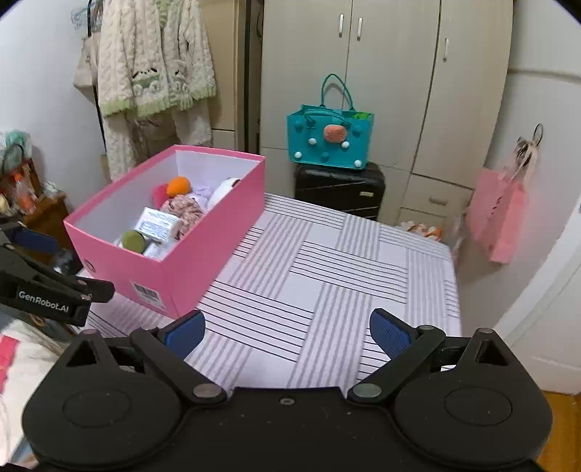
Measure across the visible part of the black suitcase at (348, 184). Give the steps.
Real size ≈ 35.3 cm
Edge pixels: (295, 170), (384, 194)
Apparent size = √((384 − 295)² + (194 − 170)²) = 92 px
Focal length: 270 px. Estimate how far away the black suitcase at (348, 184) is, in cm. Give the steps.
Depth = focal length × real size / apparent size = 270 × 35.3 / 92 = 103.6 cm
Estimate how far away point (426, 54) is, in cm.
73.8
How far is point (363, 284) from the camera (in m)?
0.39
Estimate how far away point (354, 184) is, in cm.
96.6
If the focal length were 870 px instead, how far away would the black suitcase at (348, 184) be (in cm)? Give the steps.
Depth = focal length × real size / apparent size = 870 × 35.3 / 92 = 333.8 cm
